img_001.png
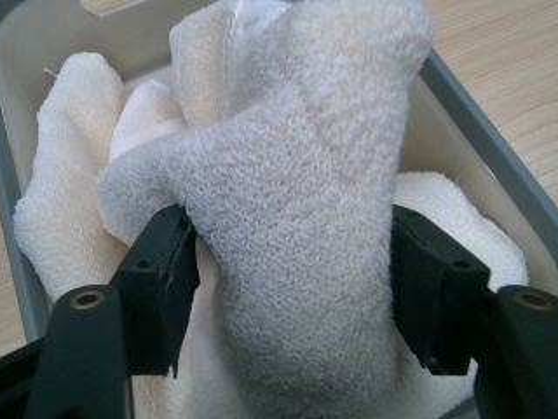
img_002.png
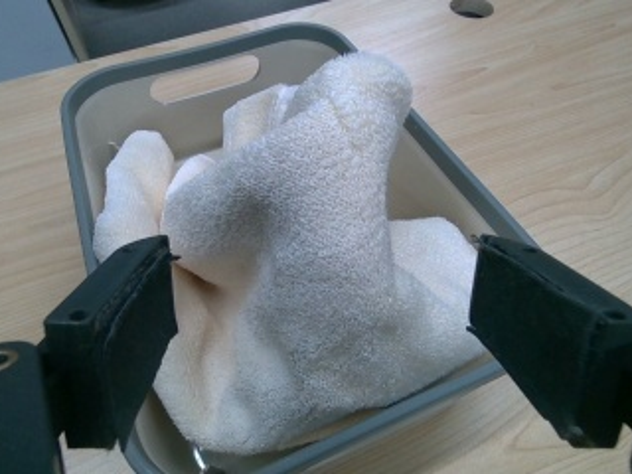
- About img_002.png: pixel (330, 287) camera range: 13.5 cm
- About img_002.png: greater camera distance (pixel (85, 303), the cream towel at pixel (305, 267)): the cream towel at pixel (305, 267)
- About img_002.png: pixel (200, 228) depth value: 18.0 cm
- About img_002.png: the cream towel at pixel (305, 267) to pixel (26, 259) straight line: 25.7 cm
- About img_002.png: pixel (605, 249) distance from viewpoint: 31.8 cm
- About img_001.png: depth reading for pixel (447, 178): 16.7 cm
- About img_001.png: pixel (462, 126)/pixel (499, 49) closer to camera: pixel (462, 126)
